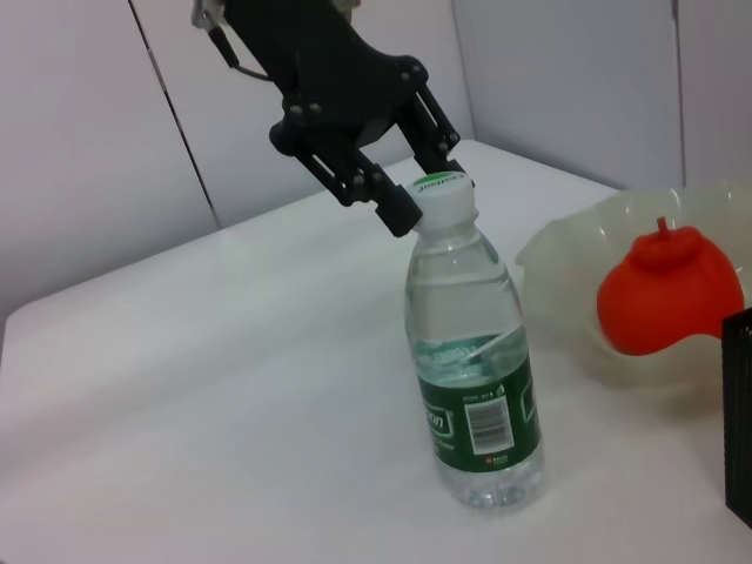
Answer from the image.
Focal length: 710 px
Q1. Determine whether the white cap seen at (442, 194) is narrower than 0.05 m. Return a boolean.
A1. true

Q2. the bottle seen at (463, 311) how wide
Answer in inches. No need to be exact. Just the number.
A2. 2

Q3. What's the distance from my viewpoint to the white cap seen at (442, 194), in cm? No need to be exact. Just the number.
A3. 33

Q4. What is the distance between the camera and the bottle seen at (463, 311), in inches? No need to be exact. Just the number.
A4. 14

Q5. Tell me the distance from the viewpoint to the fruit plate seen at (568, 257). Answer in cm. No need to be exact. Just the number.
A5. 53

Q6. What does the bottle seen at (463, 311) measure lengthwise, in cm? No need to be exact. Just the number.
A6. 18

